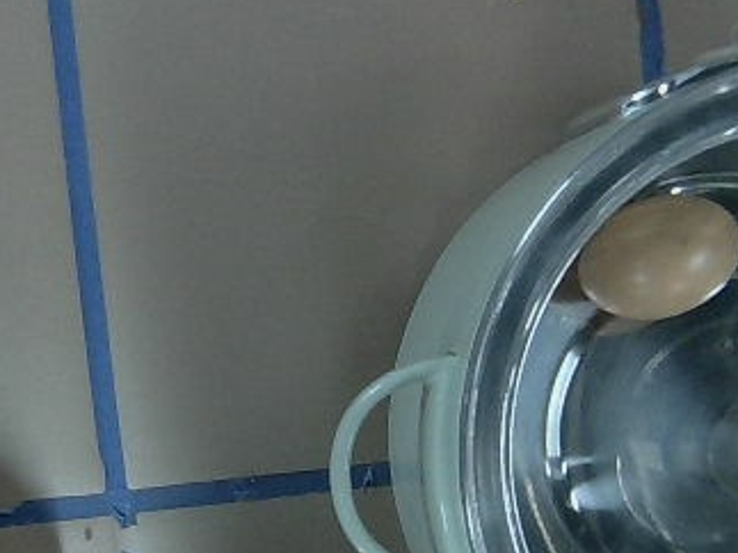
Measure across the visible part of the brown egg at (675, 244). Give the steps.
True size ≈ 5.4 cm
Edges: (608, 312), (716, 204)
Size in pixels = √((716 − 608)² + (312 − 204)²) = 153 px
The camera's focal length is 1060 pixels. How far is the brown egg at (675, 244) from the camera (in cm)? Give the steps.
Distance = focal length × true size / size in pixels = 1060 × 5.4 / 153 = 37.4 cm
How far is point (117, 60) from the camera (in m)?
0.470
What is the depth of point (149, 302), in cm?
47.4
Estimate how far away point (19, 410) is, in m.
0.473
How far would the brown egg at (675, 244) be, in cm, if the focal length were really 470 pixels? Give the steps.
Distance = focal length × true size / size in pixels = 470 × 5.4 / 153 = 16.6 cm
